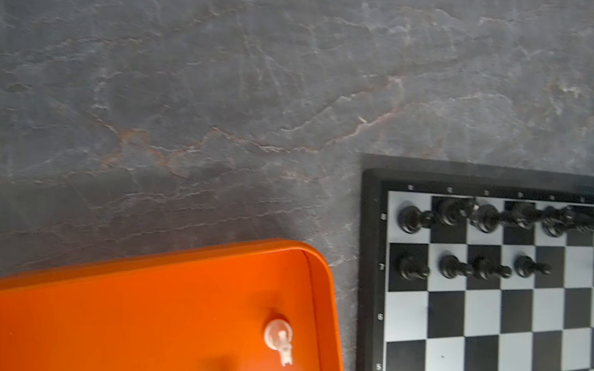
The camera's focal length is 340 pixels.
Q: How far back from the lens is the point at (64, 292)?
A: Around 19.5 cm
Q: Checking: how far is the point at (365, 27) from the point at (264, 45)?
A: Around 7.5 cm
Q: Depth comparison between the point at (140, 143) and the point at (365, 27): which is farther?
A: The point at (365, 27)
